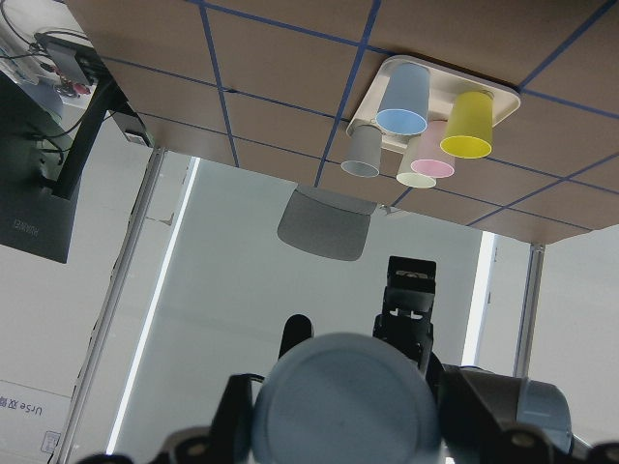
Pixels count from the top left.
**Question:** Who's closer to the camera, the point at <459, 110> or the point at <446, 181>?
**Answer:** the point at <459, 110>

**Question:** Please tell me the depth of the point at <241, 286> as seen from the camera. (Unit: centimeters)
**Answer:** 247.8 cm

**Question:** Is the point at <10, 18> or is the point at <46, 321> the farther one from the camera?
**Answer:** the point at <46, 321>

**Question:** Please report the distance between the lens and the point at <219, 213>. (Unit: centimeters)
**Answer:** 251.9 cm

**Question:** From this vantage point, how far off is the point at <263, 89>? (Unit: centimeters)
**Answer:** 84.6 cm

